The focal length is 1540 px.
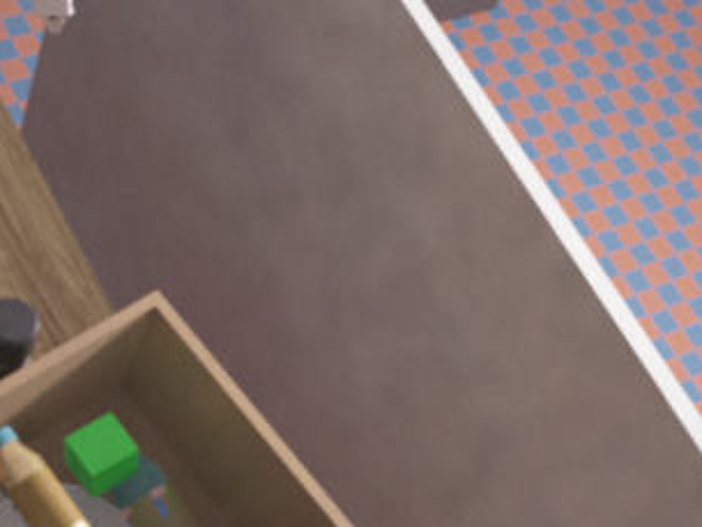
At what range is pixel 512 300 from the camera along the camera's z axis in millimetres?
1617

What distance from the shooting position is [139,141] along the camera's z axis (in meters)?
2.256

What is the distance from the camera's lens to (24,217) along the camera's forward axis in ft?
5.420

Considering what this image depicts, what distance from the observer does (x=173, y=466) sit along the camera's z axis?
1546 millimetres
